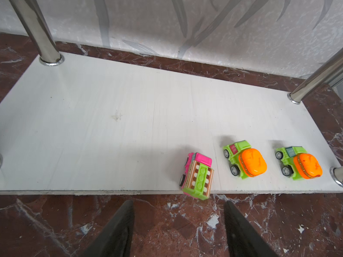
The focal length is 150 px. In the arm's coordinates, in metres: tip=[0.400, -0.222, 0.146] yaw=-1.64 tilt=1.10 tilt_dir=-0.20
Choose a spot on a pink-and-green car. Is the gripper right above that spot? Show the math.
Pink-and-green car: pixel (196, 176)
Going straight down, the gripper lands at: (155, 225)
Gap right in the image ≈ 0.028 m
Gap up in the image ≈ 0.035 m
Image right, in the arm's axes = (cos(yaw), sin(yaw)) = (cos(-1.64), sin(-1.64)) = (-0.069, -0.998)
Image up, in the arm's axes = (-sin(yaw), cos(yaw)) = (0.998, -0.069)
Move = gap right × image right + gap up × image up = 0.028 × (-0.069, -0.998) + 0.035 × (0.998, -0.069) = (0.033, -0.030) m
New position = tip + move = (0.400, -0.222) + (0.033, -0.030) = (0.433, -0.252) m
Distance to move = √(0.033² + (-0.030)²) = 0.045 m
Lined up (within 0.02 m)? 0.045 ≥ 0.02, so no
